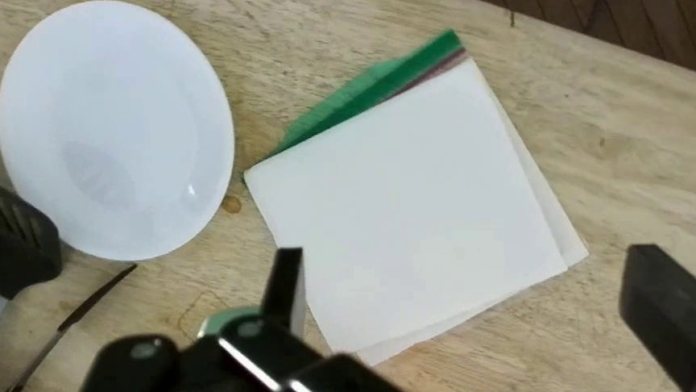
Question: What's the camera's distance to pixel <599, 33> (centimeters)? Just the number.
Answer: 119.7

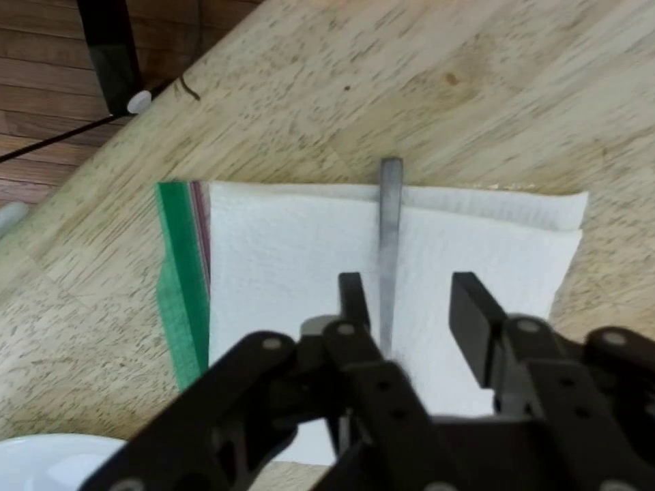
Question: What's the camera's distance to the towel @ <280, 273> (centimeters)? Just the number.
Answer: 20.9

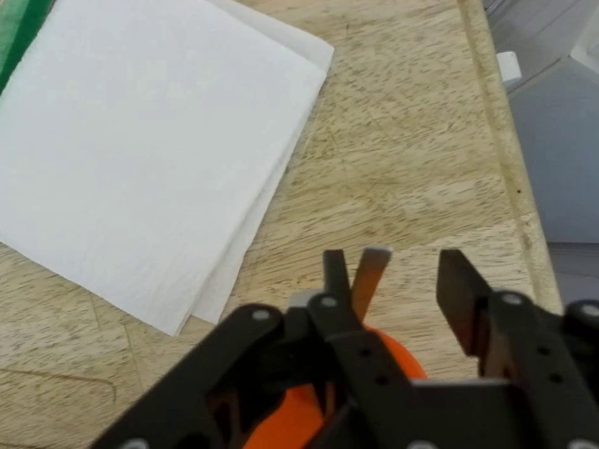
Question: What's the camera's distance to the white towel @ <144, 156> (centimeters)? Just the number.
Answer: 24.5

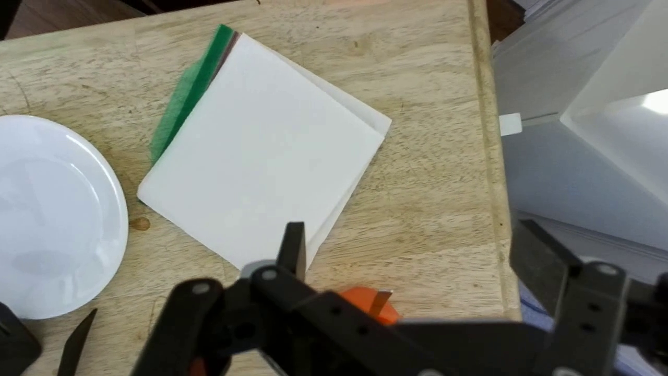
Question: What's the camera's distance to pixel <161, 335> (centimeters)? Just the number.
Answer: 9.0

